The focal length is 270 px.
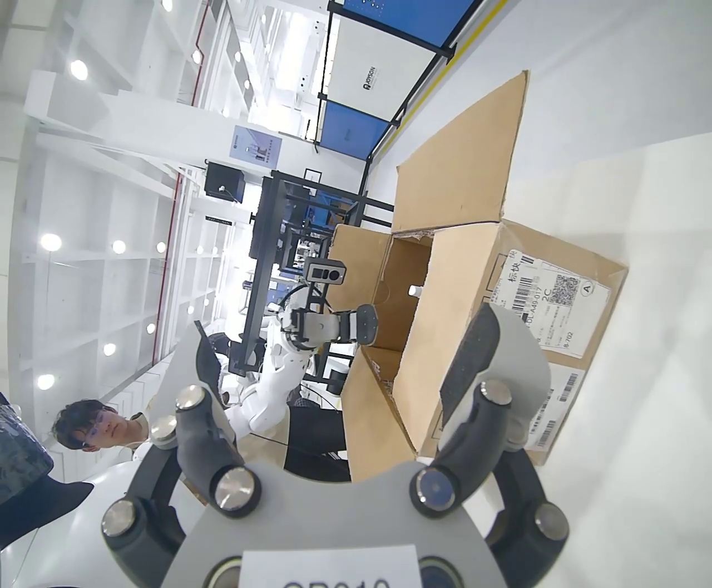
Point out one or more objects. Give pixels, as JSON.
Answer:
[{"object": "bottle cap", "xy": [414, 290]}]

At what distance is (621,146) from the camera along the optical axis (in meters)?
0.827

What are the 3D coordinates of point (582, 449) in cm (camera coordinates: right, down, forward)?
(23.3, 15.5, 25.5)

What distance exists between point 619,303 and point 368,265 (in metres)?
0.367

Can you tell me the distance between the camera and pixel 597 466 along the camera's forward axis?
237mm

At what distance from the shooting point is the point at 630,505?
0.664ft

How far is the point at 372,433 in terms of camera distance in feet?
1.181

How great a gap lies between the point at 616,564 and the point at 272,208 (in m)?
1.113

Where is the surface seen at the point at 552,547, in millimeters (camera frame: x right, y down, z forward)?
(47, 58, 57)

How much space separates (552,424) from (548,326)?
11.7 centimetres

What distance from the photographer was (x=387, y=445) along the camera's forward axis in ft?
1.035

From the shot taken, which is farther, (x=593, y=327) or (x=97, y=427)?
(x=97, y=427)

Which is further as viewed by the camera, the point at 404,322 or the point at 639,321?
the point at 404,322

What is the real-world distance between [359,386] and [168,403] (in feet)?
1.354

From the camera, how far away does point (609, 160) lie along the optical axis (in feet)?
0.912

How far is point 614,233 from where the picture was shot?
263mm

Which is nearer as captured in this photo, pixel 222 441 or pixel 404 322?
pixel 222 441

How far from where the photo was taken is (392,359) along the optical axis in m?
0.468
